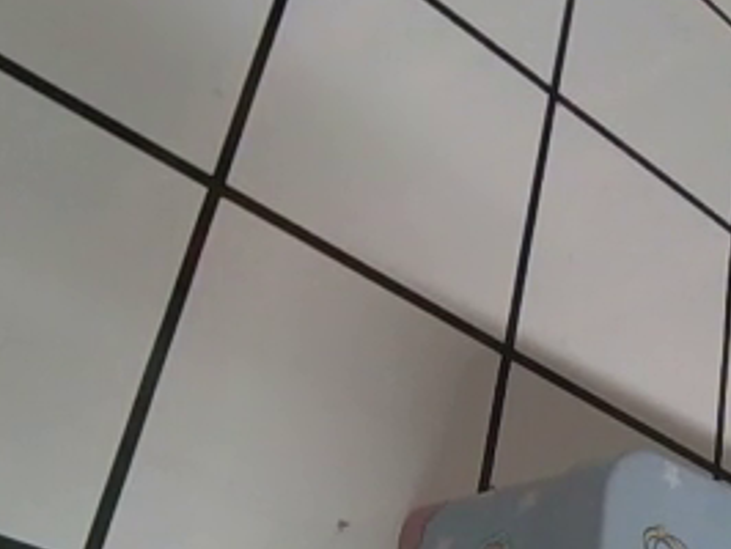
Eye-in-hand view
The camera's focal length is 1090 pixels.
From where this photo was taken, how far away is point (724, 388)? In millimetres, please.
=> 378 mm.
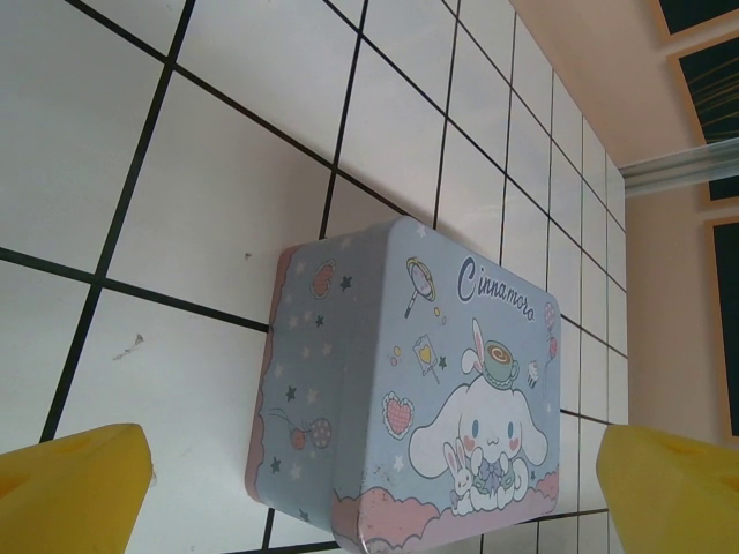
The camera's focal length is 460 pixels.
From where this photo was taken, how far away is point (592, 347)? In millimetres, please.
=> 558 mm.
